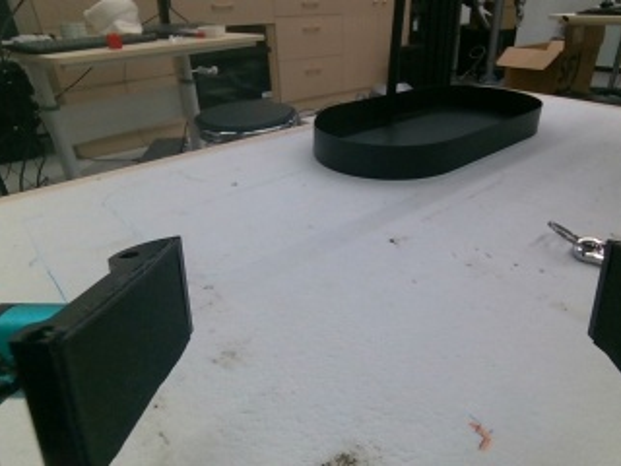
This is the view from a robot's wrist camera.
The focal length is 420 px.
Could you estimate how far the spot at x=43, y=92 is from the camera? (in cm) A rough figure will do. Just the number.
153

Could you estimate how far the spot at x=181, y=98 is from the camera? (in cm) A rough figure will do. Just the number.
196

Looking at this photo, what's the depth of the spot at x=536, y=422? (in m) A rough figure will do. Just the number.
0.15

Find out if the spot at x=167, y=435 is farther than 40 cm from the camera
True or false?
False

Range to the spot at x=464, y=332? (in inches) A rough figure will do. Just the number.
8

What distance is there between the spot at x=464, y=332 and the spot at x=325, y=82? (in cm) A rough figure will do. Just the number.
294

